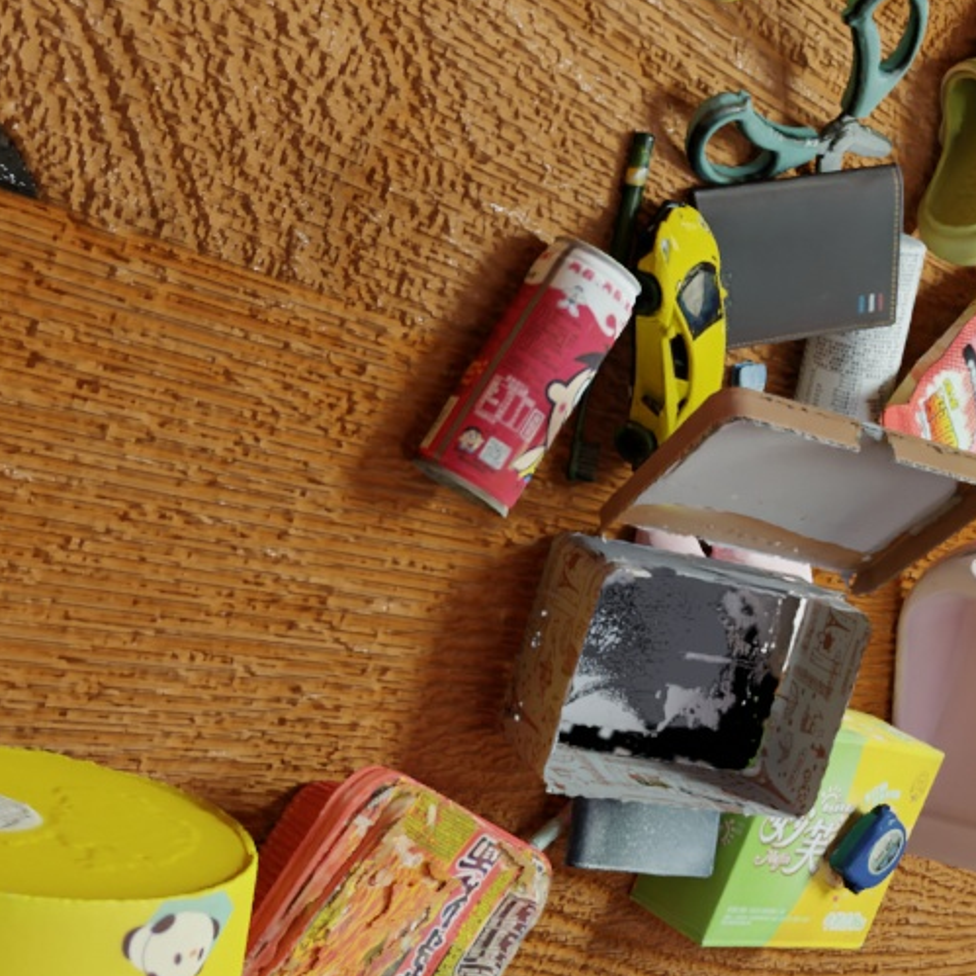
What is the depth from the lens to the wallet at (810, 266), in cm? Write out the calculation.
Edge pixels: (690, 201), (902, 173)
Actual size across the line of sight ≈ 11.8 cm
Apparent size = sqrt((902 - 690)^2 + (201 - 173)^2) = 214 px
Focal length ≈ 1790 px
Depth = focal length * actual size / apparent size = 1790 * 11.8 / 214 = 98.7 cm
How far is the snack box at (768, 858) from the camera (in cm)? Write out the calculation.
Edge pixels: (696, 943), (940, 751)
Actual size across the line of sight ≈ 20.9 cm
Apparent size = sqrt((940 - 696)^2 + (943 - 751)^2) = 310 px
Depth = focal length * actual size / apparent size = 1790 * 20.9 / 310 = 120.7 cm
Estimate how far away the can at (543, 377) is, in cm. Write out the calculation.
Edge pixels: (605, 252), (456, 489)
Actual size across the line of sight ≈ 13.7 cm
Apparent size = sqrt((605 - 456)^2 + (489 - 252)^2) = 280 px
Depth = focal length * actual size / apparent size = 1790 * 13.7 / 280 = 87.6 cm
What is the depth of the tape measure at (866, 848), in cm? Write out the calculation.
Edge pixels: (899, 817), (837, 879)
Actual size across the line of sight ≈ 5.9 cm
Apparent size = sqrt((899 - 837)^2 + (879 - 817)^2) = 88 px
Depth = focal length * actual size / apparent size = 1790 * 5.9 / 88 = 120.0 cm
